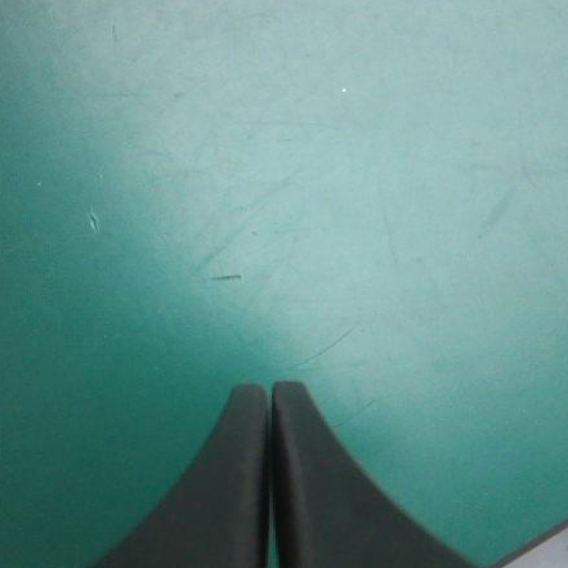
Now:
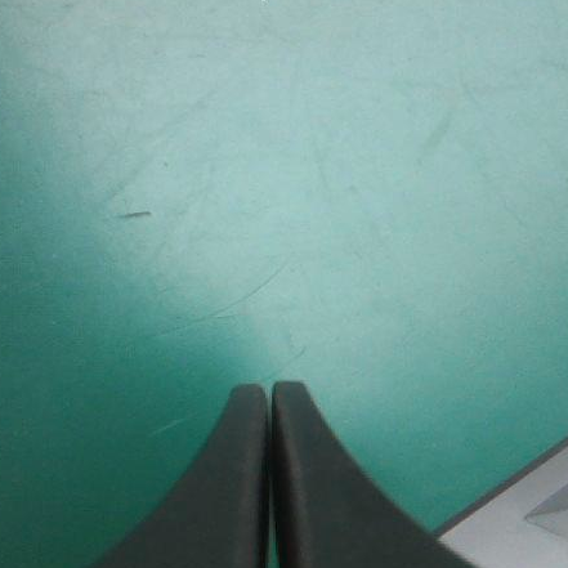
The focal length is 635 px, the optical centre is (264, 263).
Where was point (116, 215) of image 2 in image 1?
[211, 277]
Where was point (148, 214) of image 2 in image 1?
[239, 277]
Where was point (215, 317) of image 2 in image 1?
[294, 369]
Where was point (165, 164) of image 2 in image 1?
[254, 233]
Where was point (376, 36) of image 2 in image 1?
[444, 123]
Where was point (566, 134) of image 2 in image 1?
out of view
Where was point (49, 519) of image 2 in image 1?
hidden
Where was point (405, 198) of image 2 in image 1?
[466, 269]
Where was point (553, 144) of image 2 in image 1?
out of view
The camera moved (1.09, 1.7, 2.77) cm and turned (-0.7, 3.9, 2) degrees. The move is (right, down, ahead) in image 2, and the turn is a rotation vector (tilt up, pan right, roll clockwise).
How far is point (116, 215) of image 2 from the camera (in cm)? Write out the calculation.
In image 1: (211, 277)
Lens distortion: small
Corrected for the turn = (211, 277) rotated by (0.7, -3.9, -2) degrees = (168, 272)
Parallax in y = 272 − 215 = 57 px
Pixels from centre = 272 − 263 = 9 px
Depth = (focal length × move down − pixels from centre × move ahead) / parallax = (635 × 1.7 − 9 × 2.77) / 57 = (1079.5 − 24.93) / 57 = 1054.57 / 57 = 18.5 cm
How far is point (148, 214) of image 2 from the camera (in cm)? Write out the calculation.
In image 1: (239, 277)
Lens distortion: small
Corrected for the turn = (239, 277) rotated by (0.7, -3.9, -2) degrees = (196, 271)
Parallax in y = 271 − 214 = 57 px
Pixels from centre = 271 − 263 = 8 px
Depth = (focal length × move down − pixels from centre × move ahead) / parallax = (635 × 1.7 − 8 × 2.77) / 57 = (1079.5 − 22.16) / 57 = 1057.34 / 57 = 18.5 cm
